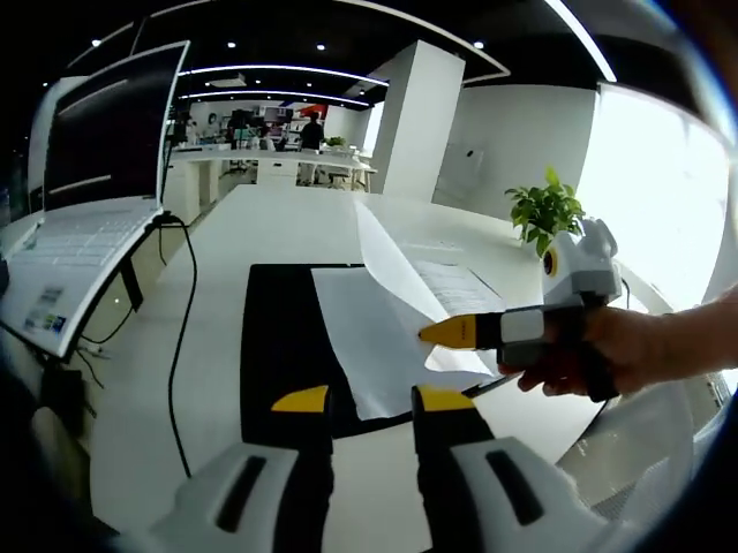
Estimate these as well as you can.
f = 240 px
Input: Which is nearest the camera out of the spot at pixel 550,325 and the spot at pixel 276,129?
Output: the spot at pixel 550,325
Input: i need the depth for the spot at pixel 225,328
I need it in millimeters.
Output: roughly 267 mm
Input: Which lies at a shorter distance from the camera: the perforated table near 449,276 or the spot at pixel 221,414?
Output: This photo doesn't show any perforated table.
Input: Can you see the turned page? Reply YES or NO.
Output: YES
